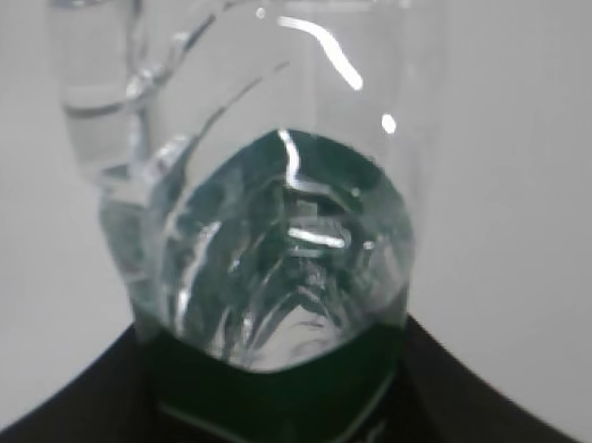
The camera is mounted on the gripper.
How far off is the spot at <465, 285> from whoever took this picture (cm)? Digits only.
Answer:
44
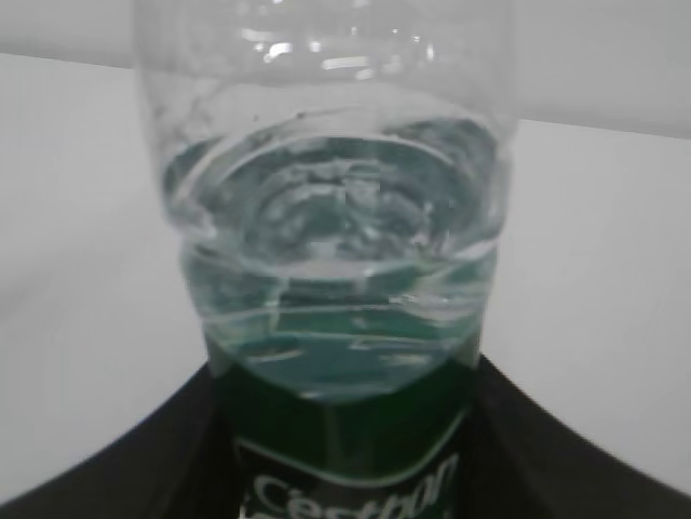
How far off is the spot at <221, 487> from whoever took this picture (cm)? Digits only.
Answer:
9
